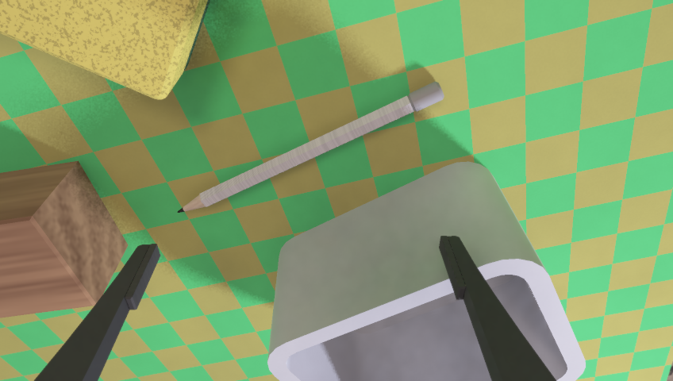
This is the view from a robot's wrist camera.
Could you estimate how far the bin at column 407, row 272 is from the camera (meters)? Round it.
The distance from the camera to the bin at column 407, row 272 is 0.17 meters.

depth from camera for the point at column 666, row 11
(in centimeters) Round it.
Seen from the camera, the point at column 666, row 11 lies at a depth of 16 centimeters.

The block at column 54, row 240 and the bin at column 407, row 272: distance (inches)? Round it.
The distance from the block at column 54, row 240 to the bin at column 407, row 272 is 5 inches.

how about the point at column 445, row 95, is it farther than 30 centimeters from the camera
No

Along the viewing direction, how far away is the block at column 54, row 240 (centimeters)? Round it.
The z-distance from the camera to the block at column 54, row 240 is 17 centimeters.

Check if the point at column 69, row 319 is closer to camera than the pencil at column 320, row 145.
No

